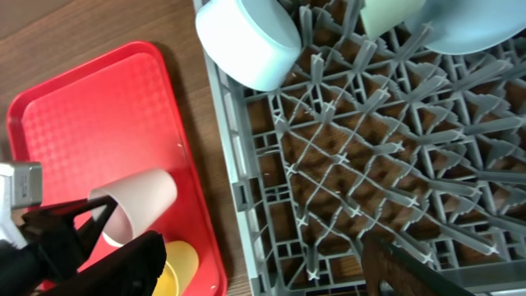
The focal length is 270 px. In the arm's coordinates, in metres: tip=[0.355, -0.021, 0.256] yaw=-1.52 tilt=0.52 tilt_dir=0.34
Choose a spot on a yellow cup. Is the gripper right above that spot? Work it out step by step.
Yellow cup: pixel (182, 265)
Going straight down, the gripper lands at: (293, 188)
Error right in the image ≈ -0.133 m
Error up in the image ≈ -0.093 m
Image right, in the arm's axes = (cos(yaw), sin(yaw)) = (cos(-1.52), sin(-1.52)) = (0.051, -0.999)
Image up, in the arm's axes = (-sin(yaw), cos(yaw)) = (0.999, 0.051)
Move = error right × image right + error up × image up = -0.133 × (0.051, -0.999) + (-0.093) × (0.999, 0.051) = (-0.100, 0.128) m
Target = tip + move = (0.355, -0.021) + (-0.100, 0.128) = (0.255, 0.107) m
Distance to move = √((-0.100)² + 0.128²) = 0.162 m
Lined up (within 0.02 m)? 0.162 ≥ 0.02, so no
